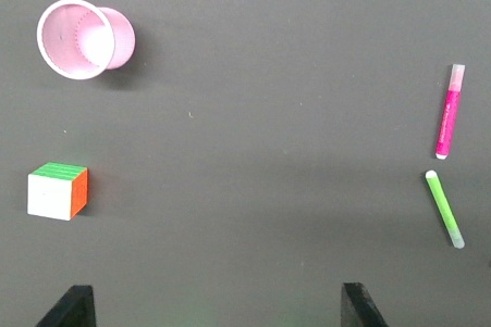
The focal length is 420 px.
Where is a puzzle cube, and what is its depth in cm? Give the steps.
Position in the image: (58, 186)
Edges: (55, 218), (59, 162)
Apparent size = √((59 − 55)² + (218 − 162)²) = 56 px
Physical size ≈ 8.3 cm
Depth = focal length × physical size ÷ apparent size = 420 × 8.3 ÷ 56 = 62.3 cm
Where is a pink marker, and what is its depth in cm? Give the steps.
Position in the image: (458, 68)
Edges: (441, 159), (460, 64)
Apparent size = √((460 − 441)² + (159 − 64)²) = 97 px
Physical size ≈ 13.3 cm
Depth = focal length × physical size ÷ apparent size = 420 × 13.3 ÷ 97 = 57.6 cm
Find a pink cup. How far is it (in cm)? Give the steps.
Position in the image: (86, 39)
Edges: (37, 39), (134, 39)
Apparent size = 134 − 37 = 97 px
Physical size ≈ 12.0 cm
Depth = focal length × physical size ÷ apparent size = 420 × 12.0 ÷ 97 = 52.0 cm
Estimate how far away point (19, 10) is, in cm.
57.2
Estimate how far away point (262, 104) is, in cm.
59.4
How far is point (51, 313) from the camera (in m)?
0.128
